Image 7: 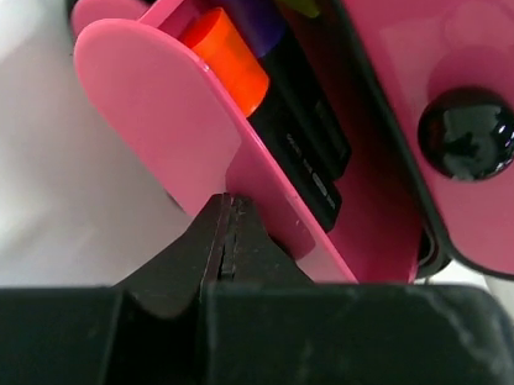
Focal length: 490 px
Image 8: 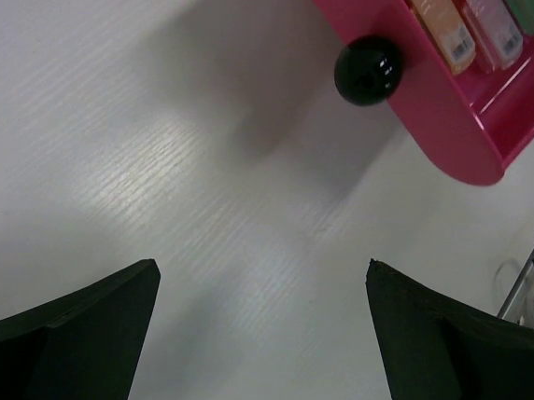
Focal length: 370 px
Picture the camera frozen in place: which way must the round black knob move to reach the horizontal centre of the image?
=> left
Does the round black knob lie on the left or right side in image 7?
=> right
